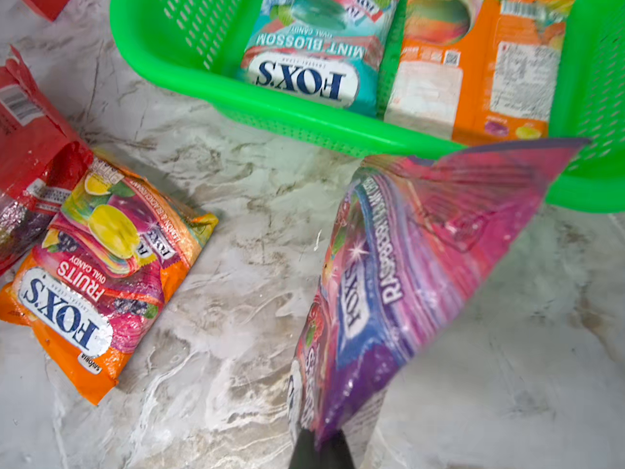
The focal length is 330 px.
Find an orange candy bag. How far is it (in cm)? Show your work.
Pixel: (95, 283)
Edge pixels: (43, 238), (158, 312)
Size in pixels = √((158 - 43)² + (312 - 238)²) = 137 px
Real size ≈ 11.8 cm
Depth = focal length × real size / size in pixels = 330 × 11.8 / 137 = 28.4 cm
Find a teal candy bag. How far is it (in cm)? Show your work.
Pixel: (314, 51)
Edge pixels: (260, 13), (384, 43)
Size in pixels = √((384 - 260)² + (43 - 13)²) = 128 px
Real size ≈ 11.2 cm
Depth = focal length × real size / size in pixels = 330 × 11.2 / 128 = 28.9 cm
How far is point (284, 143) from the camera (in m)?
0.30
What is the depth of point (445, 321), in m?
0.08
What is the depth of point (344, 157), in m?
0.29
